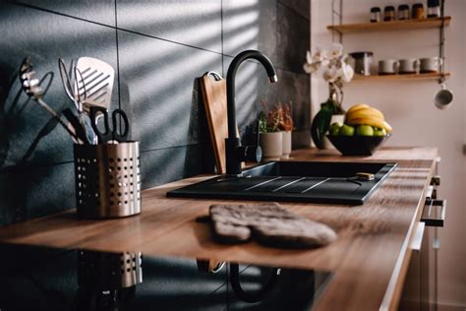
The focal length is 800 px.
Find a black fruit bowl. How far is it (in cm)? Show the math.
Pixel: (357, 144)
Edges: (332, 144), (384, 142)
Span in pixels = sqrt((384 - 332)^2 + (144 - 142)^2) = 52 px
Real span: about 19.5 cm
Depth = focal length * real span / span in pixels = 800 * 19.5 / 52 = 300.0 cm
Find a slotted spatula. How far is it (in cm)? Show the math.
Pixel: (95, 82)
Edges: (91, 57), (99, 106)
Span in pixels = sqrt((99 - 91)^2 + (106 - 57)^2) = 50 px
Real span: about 11.9 cm
Depth = focal length * real span / span in pixels = 800 * 11.9 / 50 = 190.4 cm
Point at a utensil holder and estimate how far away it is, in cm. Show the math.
Pixel: (107, 180)
Edges: (106, 217), (109, 144)
Span in pixels = sqrt((109 - 106)^2 + (217 - 144)^2) = 73 px
Real span: about 16.1 cm
Depth = focal length * real span / span in pixels = 800 * 16.1 / 73 = 176.4 cm
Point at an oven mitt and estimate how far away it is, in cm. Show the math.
Pixel: (267, 226)
Edges: (210, 217), (335, 236)
Span in pixels = sqrt((335 - 210)^2 + (236 - 217)^2) = 126 px
Real span: about 25.3 cm
Depth = focal length * real span / span in pixels = 800 * 25.3 / 126 = 160.6 cm
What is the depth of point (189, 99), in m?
2.382
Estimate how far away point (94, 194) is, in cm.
173.5
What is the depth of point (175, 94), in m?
2.294
